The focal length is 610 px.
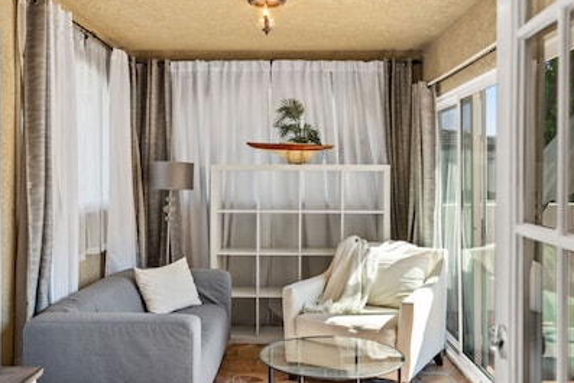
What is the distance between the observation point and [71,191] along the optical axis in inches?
150

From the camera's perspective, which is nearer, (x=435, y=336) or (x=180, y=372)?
(x=180, y=372)

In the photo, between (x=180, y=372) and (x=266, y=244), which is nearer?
(x=180, y=372)

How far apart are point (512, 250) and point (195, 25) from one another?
12.4 feet

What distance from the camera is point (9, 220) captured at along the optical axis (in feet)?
10.9

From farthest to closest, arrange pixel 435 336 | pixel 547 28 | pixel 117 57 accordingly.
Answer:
pixel 117 57 → pixel 435 336 → pixel 547 28

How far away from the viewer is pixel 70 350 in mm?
3036

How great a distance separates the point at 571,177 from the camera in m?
0.92

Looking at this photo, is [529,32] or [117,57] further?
[117,57]

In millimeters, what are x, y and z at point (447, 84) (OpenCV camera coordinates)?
(1240, -828, 4661)

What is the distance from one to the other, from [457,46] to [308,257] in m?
2.26

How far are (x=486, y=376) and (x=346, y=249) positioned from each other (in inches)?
54.8

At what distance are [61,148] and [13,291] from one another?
0.89 metres

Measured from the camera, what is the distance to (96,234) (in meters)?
4.59

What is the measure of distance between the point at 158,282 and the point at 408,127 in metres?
2.56

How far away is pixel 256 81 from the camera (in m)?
5.49

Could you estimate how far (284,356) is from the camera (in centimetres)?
332

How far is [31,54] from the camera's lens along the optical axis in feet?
11.1

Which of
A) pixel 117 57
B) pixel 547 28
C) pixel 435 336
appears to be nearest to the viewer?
pixel 547 28

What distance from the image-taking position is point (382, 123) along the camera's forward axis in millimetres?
5428

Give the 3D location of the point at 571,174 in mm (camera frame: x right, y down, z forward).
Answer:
(433, -27, 921)

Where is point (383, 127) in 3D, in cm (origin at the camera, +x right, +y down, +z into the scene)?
(87, -57, 543)

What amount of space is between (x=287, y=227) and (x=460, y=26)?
2.32 meters
